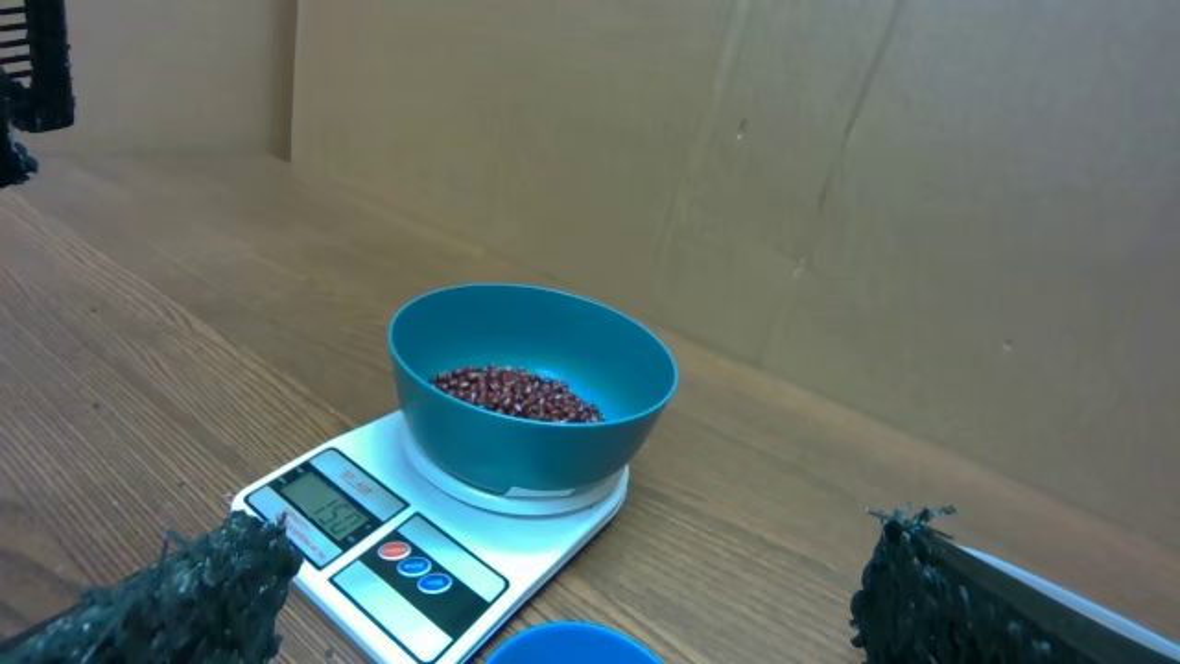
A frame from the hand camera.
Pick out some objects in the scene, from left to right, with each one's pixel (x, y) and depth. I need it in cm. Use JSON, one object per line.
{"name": "white digital kitchen scale", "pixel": [413, 561], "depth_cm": 29.5}
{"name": "red bean", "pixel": [502, 390], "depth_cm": 36.9}
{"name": "teal bowl", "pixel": [609, 358], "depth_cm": 41.2}

